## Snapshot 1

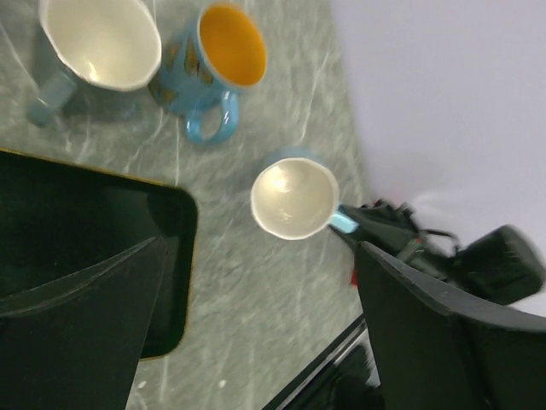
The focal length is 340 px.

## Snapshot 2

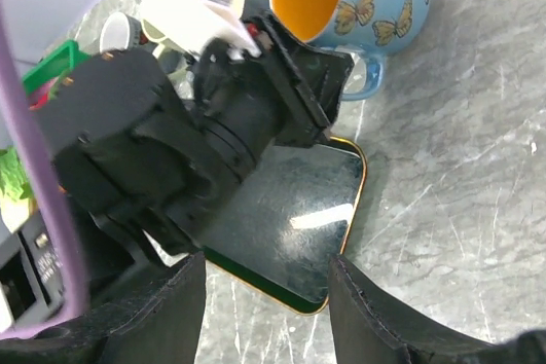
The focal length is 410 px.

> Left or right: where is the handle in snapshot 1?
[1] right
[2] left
[2]
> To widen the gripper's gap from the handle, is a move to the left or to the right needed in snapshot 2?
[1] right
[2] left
[2]
